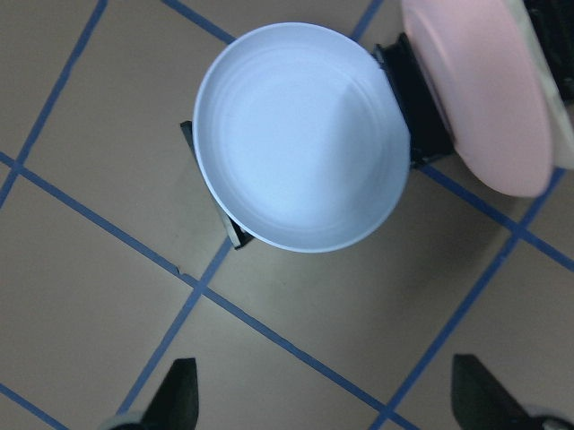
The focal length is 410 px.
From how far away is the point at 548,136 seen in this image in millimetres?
237

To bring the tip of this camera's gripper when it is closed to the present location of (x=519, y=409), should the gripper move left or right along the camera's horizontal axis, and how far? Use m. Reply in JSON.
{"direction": "right", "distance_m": 0.050}

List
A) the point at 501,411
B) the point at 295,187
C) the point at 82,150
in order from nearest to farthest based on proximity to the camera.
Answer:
the point at 501,411 < the point at 295,187 < the point at 82,150

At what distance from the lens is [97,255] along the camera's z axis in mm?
440

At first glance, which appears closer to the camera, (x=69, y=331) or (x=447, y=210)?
(x=447, y=210)

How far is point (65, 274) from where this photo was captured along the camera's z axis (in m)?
0.445

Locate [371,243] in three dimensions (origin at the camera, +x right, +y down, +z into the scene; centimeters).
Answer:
(8.1, 2.9, 41.6)

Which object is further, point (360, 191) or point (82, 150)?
point (82, 150)

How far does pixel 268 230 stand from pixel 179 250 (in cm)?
10.8

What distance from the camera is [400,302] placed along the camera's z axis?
42.1 cm

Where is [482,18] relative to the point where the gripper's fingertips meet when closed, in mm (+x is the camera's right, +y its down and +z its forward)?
(99, -172, 79)

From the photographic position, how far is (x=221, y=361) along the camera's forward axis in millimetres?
441

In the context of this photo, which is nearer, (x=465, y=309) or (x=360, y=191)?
(x=360, y=191)

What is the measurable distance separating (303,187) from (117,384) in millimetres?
300

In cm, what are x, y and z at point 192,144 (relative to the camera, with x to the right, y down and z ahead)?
(-9.8, -6.9, 41.2)

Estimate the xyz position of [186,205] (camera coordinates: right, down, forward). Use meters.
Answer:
(-0.108, -0.009, 0.427)

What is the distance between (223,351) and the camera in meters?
0.440

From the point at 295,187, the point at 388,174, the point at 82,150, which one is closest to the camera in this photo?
the point at 388,174

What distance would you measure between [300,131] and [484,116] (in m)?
0.169

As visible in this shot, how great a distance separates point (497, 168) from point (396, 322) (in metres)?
0.197

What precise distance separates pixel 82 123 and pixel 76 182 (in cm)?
6.1

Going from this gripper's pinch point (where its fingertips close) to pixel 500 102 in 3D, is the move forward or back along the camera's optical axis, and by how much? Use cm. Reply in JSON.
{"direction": "forward", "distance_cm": 9.7}

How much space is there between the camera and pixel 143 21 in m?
0.410

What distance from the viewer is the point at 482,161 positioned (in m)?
0.309

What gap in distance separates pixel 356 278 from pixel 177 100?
0.834 ft

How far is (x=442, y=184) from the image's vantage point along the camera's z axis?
404mm

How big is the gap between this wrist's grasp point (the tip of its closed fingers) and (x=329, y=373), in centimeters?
29.6
